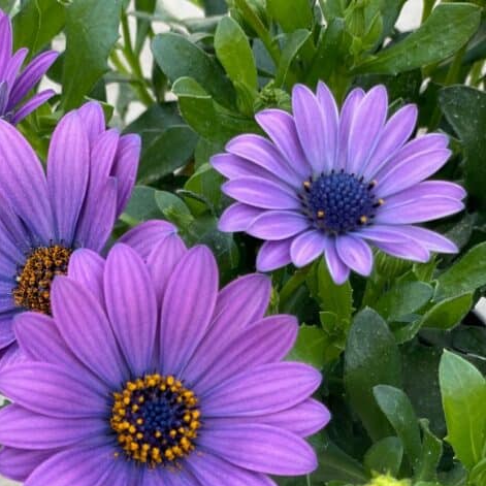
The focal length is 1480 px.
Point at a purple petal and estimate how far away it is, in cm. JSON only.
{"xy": [68, 174], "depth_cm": 34.0}
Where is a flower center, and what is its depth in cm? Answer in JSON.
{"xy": [155, 419], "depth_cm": 33.7}
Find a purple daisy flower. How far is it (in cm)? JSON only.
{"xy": [155, 410], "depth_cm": 34.1}
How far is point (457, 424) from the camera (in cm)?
35.5
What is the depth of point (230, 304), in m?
0.322
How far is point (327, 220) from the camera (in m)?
0.334
